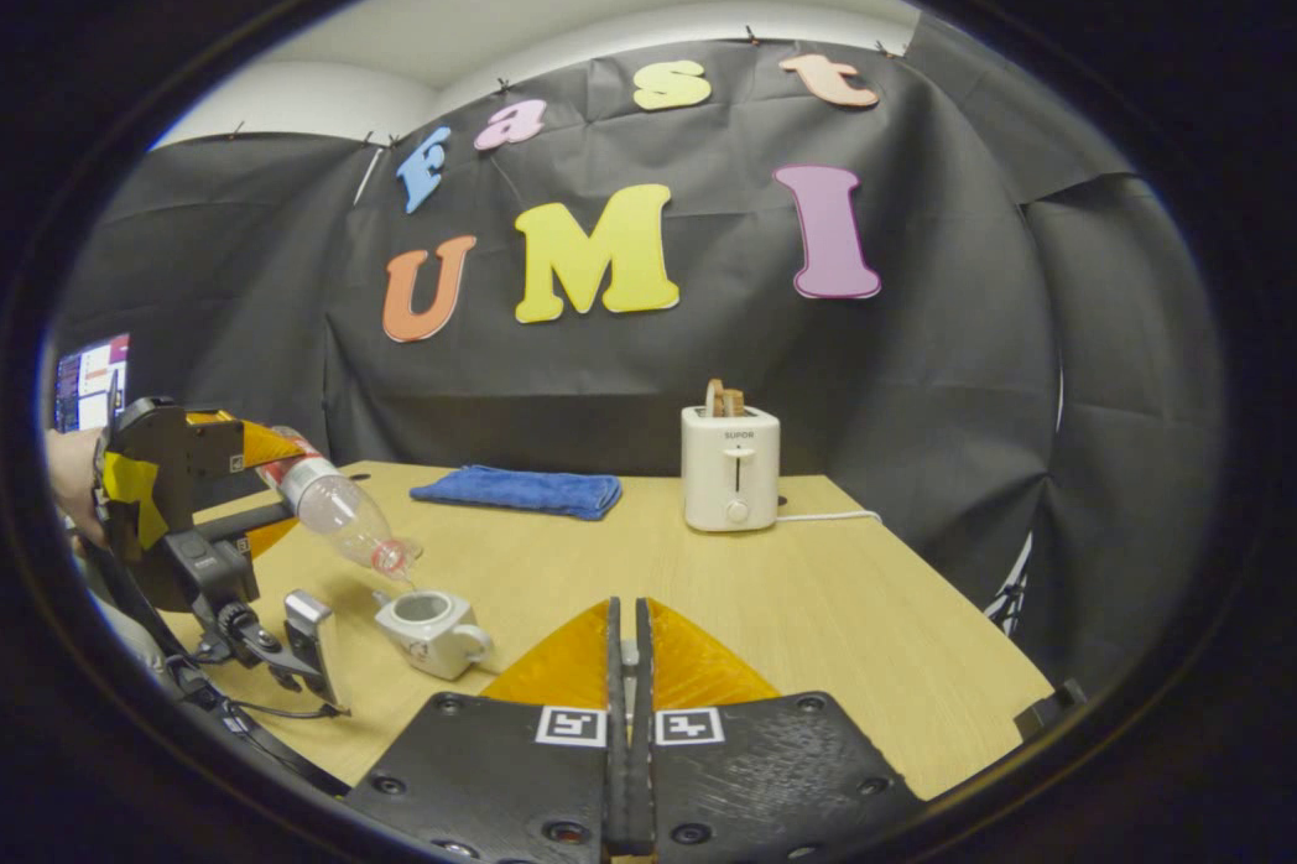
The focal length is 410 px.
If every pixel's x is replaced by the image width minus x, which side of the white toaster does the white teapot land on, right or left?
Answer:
Right.
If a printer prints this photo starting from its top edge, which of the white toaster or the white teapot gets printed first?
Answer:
The white toaster.
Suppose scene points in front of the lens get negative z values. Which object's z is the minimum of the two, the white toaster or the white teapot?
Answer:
The white toaster.
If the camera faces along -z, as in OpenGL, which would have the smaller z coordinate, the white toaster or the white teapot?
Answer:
The white toaster.
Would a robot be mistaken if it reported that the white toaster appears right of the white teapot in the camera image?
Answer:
No.
